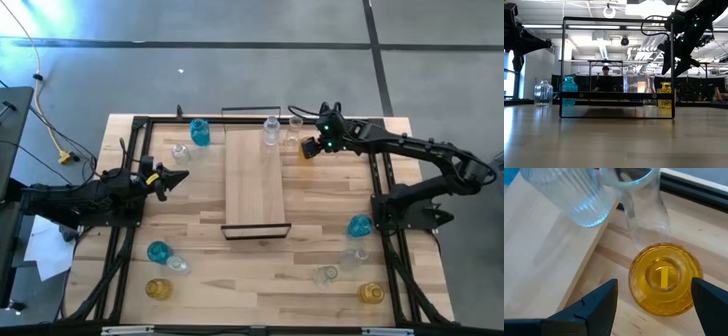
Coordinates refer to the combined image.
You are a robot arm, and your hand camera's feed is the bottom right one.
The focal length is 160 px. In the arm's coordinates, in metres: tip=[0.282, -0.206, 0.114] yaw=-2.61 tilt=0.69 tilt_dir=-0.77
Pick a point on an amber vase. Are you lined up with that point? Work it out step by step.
Amber vase: pixel (665, 277)
Going straight down, the gripper lands at: (660, 290)
Offset right in the image ≈ 0.005 m
Offset up in the image ≈ 0.011 m
Image right, in the arm's axes = (cos(yaw), sin(yaw)) = (cos(-2.61), sin(-2.61)) = (-0.862, -0.507)
Image up, in the arm's axes = (-sin(yaw), cos(yaw)) = (0.507, -0.862)
Move = offset right * image right + offset up * image up = 0.005 * (-0.862, -0.507) + 0.011 * (0.507, -0.862) = (0.001, -0.012) m
New position = tip + move = (0.282, -0.206) + (0.001, -0.012) = (0.283, -0.218) m
Distance to move = sqrt(0.001^2 + (-0.012)^2) = 0.012 m
Lined up (within 0.02 m)? 0.012 < 0.02, so yes
